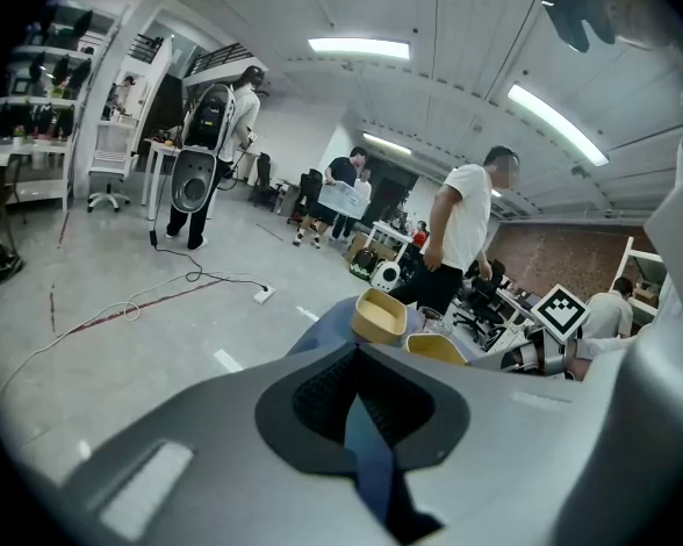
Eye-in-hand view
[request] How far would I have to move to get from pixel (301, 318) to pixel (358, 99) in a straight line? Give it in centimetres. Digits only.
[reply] 394.6
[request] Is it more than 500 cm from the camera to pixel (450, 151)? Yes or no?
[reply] no
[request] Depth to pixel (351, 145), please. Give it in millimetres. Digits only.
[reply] 3851
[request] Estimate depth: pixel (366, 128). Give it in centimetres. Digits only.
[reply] 340.9
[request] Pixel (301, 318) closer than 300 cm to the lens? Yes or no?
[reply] yes
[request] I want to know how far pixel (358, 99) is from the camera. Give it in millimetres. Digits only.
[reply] 2505
